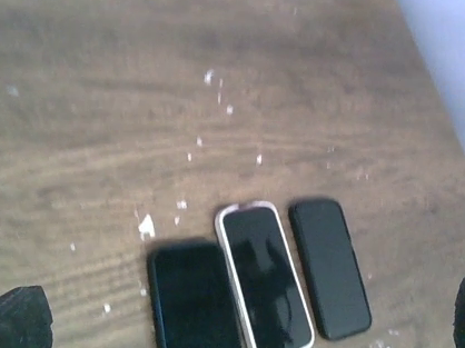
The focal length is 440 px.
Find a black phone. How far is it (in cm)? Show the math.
Location: (342, 311)
Endpoints: (313, 199), (348, 336)
Size in pixels = sqrt((348 - 313)^2 + (336 - 199)^2) = 141 px
Actual size: about 15.2 cm
Distance = focal length * actual size / size in pixels = 440 * 15.2 / 141 = 47.4 cm
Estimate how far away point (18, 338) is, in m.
0.082
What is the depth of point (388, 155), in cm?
64.6
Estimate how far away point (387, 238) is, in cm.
57.2
